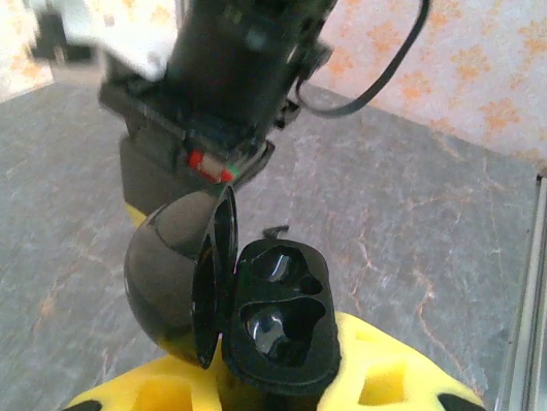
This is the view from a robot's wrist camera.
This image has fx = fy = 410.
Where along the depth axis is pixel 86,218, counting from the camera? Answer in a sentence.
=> By my estimate, pixel 86,218 is 16.9 inches from the camera.
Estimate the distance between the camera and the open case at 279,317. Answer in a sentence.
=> In camera coordinates, the open case at 279,317 has a depth of 3.1 inches.
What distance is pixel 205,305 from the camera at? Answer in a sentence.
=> Pixel 205,305 has a depth from the camera of 2.7 inches.
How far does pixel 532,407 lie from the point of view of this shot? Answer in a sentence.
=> The depth of pixel 532,407 is 13.4 inches.
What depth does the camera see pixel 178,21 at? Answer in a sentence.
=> The distance from the camera to pixel 178,21 is 32.7 inches.
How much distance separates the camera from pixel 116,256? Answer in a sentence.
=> From where the picture was taken, pixel 116,256 is about 15.6 inches away.
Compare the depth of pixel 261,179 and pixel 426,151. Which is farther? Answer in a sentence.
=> Measured from the camera, the farther of pixel 261,179 and pixel 426,151 is pixel 426,151.
